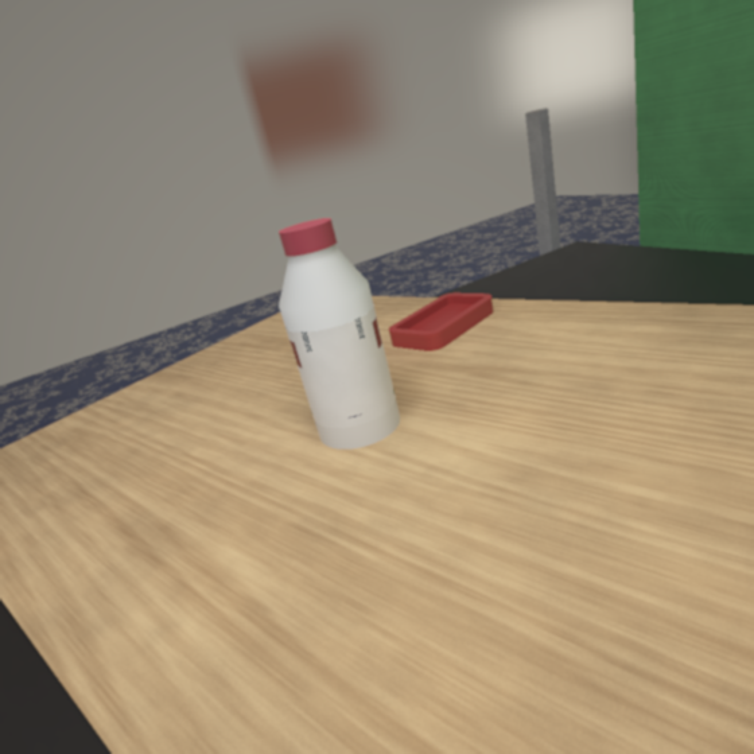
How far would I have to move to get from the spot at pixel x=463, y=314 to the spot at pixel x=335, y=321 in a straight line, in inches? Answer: 7 in
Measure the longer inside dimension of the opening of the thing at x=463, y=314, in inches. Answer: 3 in
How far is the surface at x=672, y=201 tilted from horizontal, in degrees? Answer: 90 degrees
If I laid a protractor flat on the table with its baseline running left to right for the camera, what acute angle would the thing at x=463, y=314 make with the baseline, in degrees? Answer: 48 degrees
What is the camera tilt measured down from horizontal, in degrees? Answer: 24 degrees
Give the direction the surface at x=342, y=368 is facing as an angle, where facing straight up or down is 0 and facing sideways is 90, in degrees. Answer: 90 degrees
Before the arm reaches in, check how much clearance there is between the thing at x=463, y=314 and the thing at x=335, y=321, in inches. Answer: 3 in
